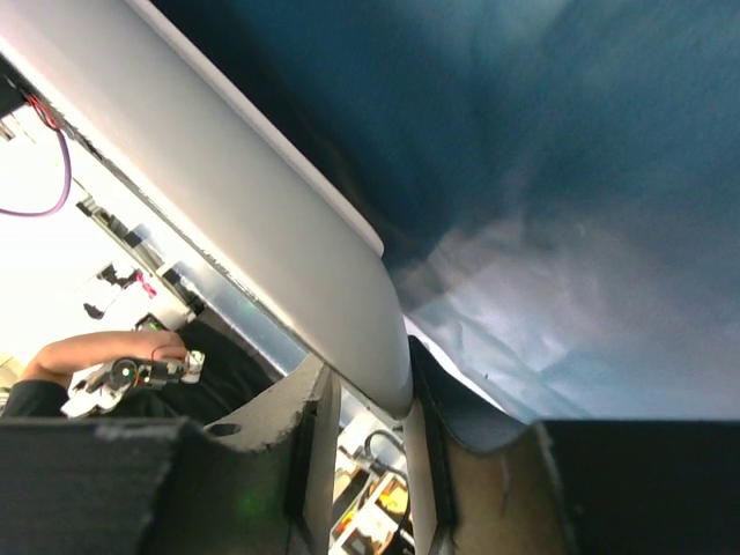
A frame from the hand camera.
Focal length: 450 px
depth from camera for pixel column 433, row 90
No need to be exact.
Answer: around 11 centimetres
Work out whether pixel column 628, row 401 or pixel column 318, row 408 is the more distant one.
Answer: pixel column 628, row 401
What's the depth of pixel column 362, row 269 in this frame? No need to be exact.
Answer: around 9 centimetres
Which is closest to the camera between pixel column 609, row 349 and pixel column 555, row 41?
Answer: pixel column 555, row 41
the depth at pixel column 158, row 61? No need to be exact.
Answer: around 8 centimetres
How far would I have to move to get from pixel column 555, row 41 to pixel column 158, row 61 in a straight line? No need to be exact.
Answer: around 7 centimetres
